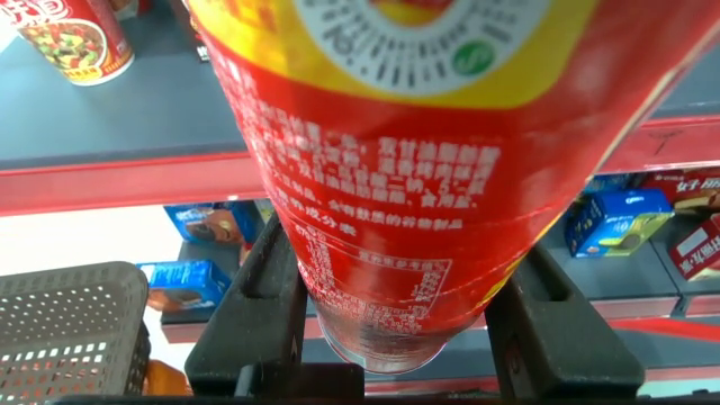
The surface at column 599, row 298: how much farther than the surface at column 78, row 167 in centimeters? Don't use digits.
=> thirty-two centimetres
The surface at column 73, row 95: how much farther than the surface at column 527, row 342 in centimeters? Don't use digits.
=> twenty-four centimetres
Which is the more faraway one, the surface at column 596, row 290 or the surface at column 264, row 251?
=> the surface at column 596, row 290
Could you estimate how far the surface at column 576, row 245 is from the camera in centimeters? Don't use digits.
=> sixty-one centimetres
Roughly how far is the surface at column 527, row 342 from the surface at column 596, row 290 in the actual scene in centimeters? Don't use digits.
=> sixty-four centimetres
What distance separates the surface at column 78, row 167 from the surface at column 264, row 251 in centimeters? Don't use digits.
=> twenty-seven centimetres
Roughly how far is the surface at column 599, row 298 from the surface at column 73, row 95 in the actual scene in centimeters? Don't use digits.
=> seventy-three centimetres
